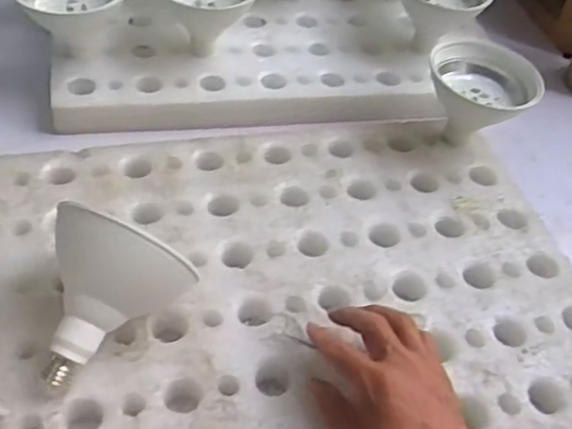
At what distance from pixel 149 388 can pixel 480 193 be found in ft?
1.32

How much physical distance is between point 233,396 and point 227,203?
202 millimetres

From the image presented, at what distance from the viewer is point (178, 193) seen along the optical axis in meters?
0.64

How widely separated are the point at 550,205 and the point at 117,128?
507mm

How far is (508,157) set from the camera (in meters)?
0.86

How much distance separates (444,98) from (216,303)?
0.35 metres

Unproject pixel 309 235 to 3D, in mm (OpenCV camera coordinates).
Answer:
(22, 20, 625)

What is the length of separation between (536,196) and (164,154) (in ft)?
1.47

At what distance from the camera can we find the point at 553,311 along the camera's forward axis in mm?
605

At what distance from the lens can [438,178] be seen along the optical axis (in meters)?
0.71

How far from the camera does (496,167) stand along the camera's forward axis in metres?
0.73

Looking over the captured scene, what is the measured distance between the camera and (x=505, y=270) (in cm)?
63.3

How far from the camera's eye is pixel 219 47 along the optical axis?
83.6 cm

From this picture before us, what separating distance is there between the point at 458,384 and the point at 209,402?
0.674 feet

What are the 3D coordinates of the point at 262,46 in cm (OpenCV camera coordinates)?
(-2.9, -20.6, 82.4)

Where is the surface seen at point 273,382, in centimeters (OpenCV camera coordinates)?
(-1.0, 13.9, 55.0)

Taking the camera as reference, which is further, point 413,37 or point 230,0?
point 413,37

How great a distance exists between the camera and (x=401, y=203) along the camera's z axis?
67.3 centimetres

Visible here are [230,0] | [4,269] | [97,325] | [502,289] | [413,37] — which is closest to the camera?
[97,325]

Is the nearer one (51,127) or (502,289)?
(502,289)

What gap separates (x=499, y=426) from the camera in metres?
0.52

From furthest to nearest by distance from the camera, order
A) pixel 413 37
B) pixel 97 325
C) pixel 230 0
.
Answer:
pixel 413 37 > pixel 230 0 > pixel 97 325
